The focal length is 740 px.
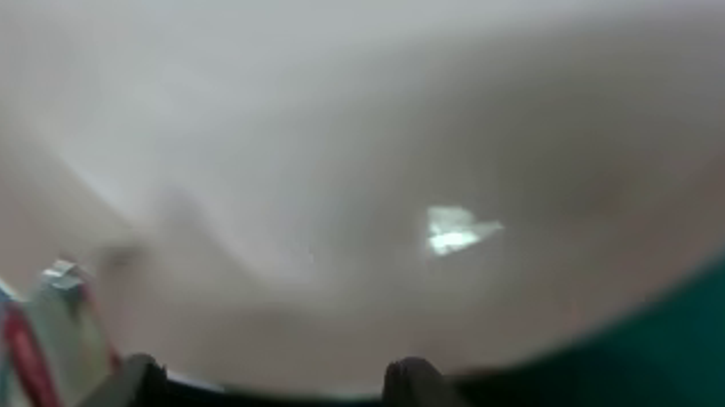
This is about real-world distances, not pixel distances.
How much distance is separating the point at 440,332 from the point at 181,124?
0.057 metres

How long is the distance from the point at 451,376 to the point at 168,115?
67 mm

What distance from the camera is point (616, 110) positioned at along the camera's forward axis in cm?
11.0

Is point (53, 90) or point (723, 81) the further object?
point (53, 90)

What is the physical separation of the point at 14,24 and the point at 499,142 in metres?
0.101

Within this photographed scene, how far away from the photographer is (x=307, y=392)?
11.4cm

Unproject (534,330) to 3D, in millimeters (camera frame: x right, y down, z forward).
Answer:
(24, 18, 111)

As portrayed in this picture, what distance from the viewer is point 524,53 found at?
0.378ft

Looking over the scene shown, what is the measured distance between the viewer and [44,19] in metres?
0.144

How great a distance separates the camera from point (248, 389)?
0.373 ft

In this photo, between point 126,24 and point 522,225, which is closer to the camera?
point 522,225

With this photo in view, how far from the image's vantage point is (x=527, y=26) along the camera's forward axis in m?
0.116

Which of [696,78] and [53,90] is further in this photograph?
[53,90]

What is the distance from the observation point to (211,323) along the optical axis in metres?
0.121

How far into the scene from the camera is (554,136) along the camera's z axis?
112 mm

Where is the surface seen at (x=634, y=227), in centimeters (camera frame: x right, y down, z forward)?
(3.7, 0.3, 10.9)

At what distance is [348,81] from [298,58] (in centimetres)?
1.0

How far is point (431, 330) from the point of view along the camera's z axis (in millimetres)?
117

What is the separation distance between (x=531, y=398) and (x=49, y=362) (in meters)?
0.074

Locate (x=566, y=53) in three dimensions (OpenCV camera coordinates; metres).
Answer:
(0.030, -0.023, 0.113)

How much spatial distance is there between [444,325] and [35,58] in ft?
0.315
